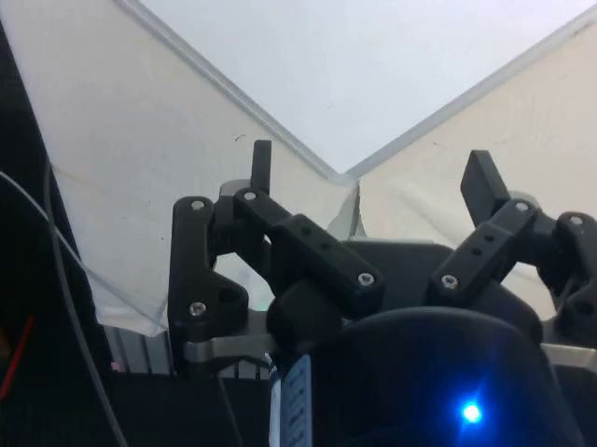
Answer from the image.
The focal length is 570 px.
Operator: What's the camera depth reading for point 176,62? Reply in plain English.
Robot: The camera is 58.4 centimeters from point 176,62.
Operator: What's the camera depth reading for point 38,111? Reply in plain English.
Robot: The camera is 63.7 centimeters from point 38,111.
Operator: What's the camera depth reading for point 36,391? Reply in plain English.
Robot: The camera is 106.5 centimeters from point 36,391.
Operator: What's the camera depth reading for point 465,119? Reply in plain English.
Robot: The camera is 62.3 centimeters from point 465,119.
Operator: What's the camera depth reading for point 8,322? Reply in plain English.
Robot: The camera is 110.5 centimeters from point 8,322.
